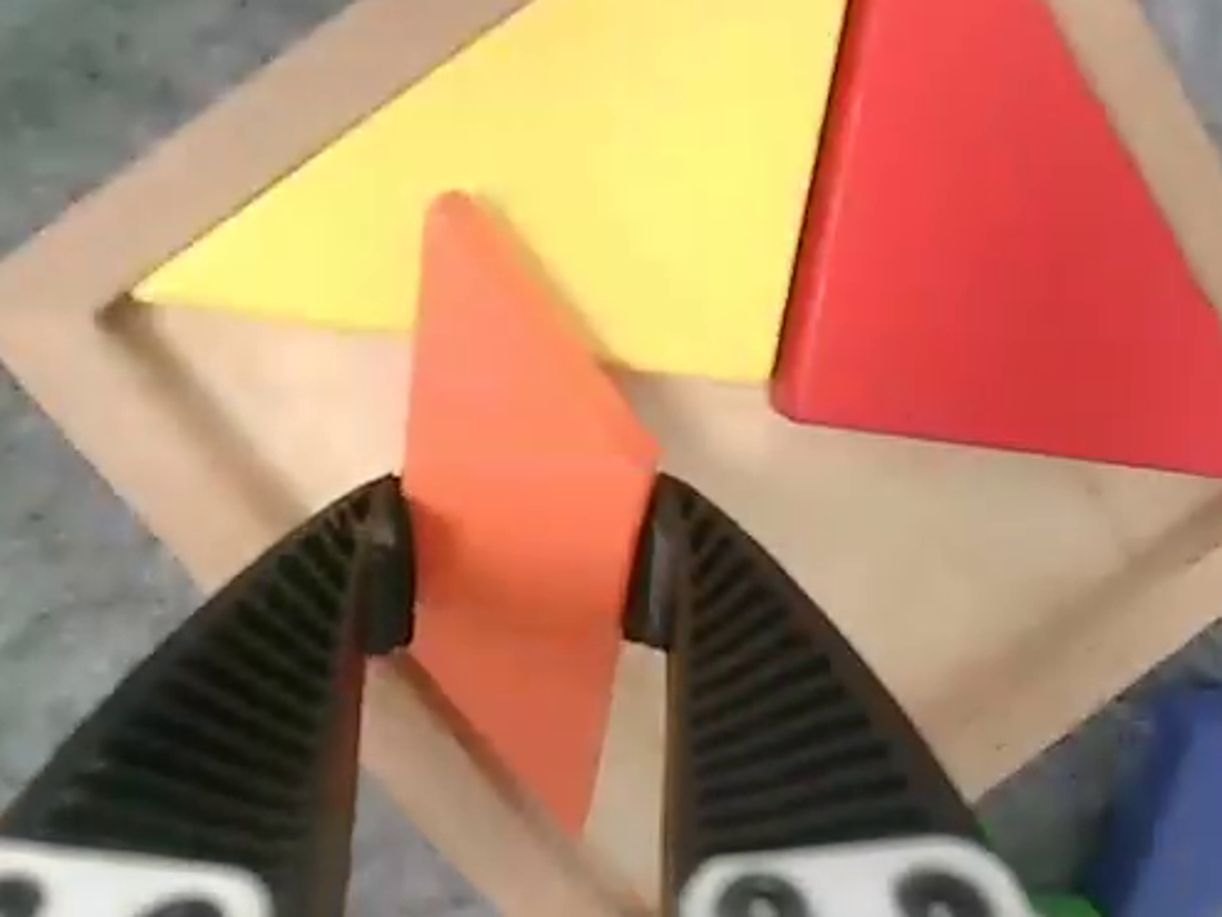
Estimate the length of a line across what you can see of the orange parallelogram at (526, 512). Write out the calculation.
Physical span ≈ 2.4 cm
Edges: (409, 502), (639, 522)
Span in the image = sqrt((639 - 409)^2 + (522 - 502)^2) = 231 px
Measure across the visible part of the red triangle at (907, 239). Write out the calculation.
Physical span ≈ 4.2 cm
Edges: (788, 305), (1110, 129)
Span in the image = sqrt((1110 - 788)^2 + (305 - 129)^2) = 367 px
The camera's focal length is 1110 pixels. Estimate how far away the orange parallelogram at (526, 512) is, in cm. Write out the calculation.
Depth = focal length * physical span / span in the image = 1110 * 2.4 / 231 = 11.5 cm
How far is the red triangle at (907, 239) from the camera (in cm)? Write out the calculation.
Depth = focal length * physical span / span in the image = 1110 * 4.2 / 367 = 12.7 cm
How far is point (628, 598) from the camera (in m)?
0.118
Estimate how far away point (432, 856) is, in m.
0.140
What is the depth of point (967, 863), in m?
0.076
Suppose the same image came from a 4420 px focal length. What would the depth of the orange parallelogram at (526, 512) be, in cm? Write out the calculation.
Depth = focal length * physical span / span in the image = 4420 * 2.4 / 231 = 45.9 cm
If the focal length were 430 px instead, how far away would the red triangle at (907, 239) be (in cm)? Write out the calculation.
Depth = focal length * physical span / span in the image = 430 * 4.2 / 367 = 4.9 cm
